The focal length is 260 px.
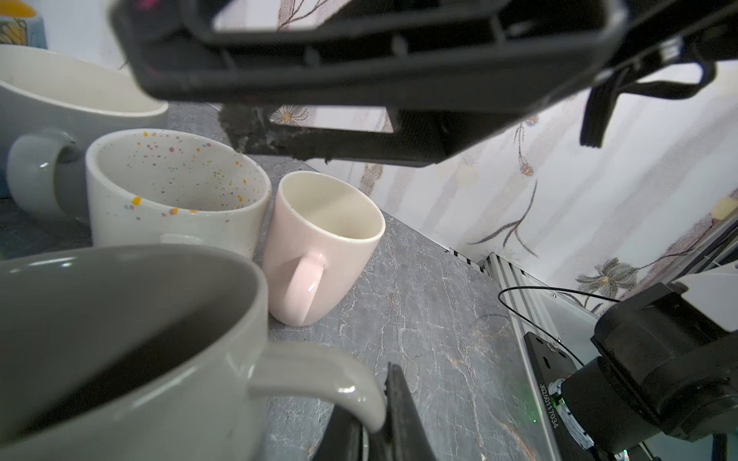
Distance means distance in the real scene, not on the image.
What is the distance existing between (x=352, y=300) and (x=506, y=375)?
7.36 inches

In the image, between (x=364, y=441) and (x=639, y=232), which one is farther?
(x=639, y=232)

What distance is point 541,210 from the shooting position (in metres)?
0.50

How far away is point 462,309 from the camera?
339 millimetres

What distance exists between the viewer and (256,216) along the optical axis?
0.15m

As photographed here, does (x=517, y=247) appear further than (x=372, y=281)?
Yes

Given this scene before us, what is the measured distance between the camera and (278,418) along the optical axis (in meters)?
0.16

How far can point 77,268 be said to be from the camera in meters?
0.08

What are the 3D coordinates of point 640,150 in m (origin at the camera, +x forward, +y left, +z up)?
(0.421, -0.430, 0.118)

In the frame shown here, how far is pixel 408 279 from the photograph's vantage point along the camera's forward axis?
334 millimetres

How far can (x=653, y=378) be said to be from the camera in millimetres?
201

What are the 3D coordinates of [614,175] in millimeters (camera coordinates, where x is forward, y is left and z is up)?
(446, -411, 85)

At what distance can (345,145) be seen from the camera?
9.4cm

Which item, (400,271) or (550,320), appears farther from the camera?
(550,320)

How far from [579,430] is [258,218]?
33.6cm

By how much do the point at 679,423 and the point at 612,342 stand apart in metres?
0.06

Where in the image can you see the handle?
[319,372]

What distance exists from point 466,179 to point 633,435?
15.07 inches
